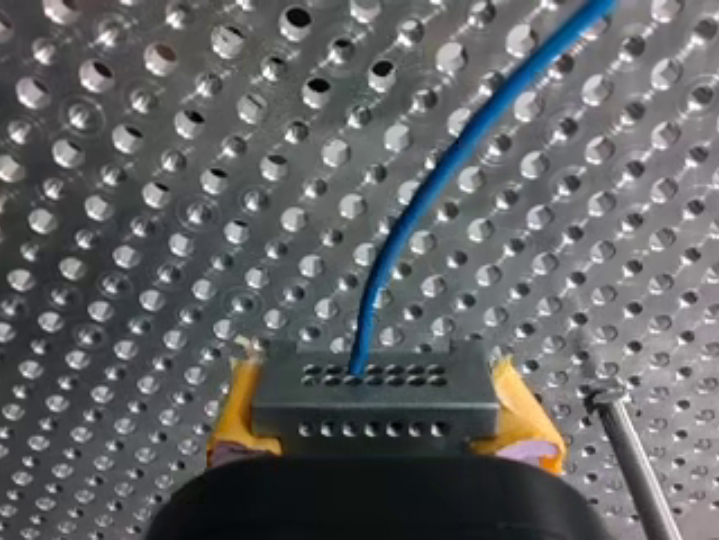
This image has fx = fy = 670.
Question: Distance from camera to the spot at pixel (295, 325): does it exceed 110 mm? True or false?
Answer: True.

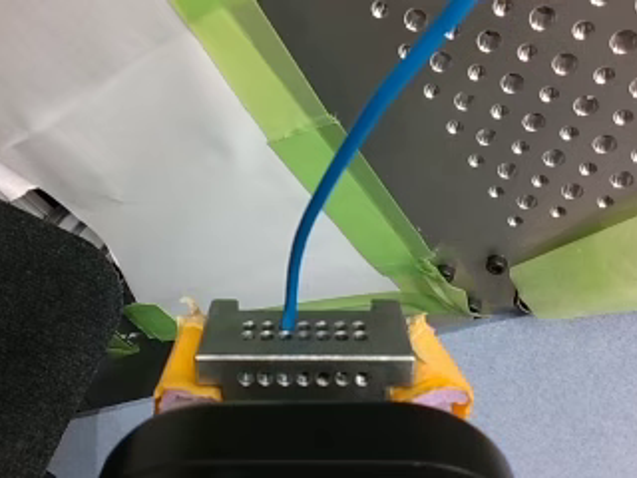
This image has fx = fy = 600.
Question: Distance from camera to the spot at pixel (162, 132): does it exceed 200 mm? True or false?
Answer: True.

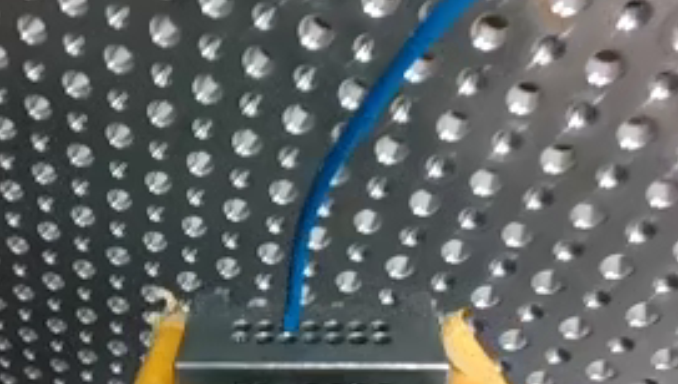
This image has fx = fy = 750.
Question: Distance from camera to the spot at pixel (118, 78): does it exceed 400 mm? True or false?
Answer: False.

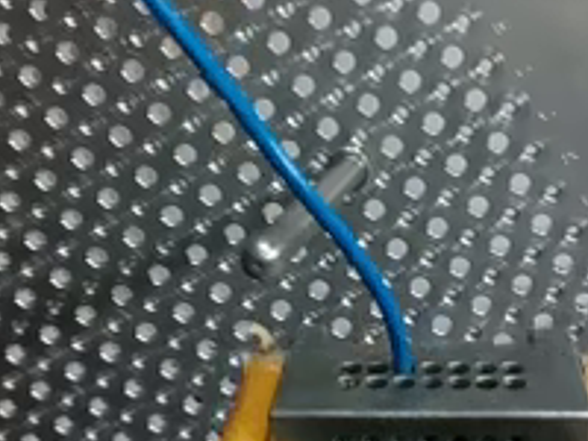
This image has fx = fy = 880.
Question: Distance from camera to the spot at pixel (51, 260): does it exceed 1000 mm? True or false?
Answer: False.

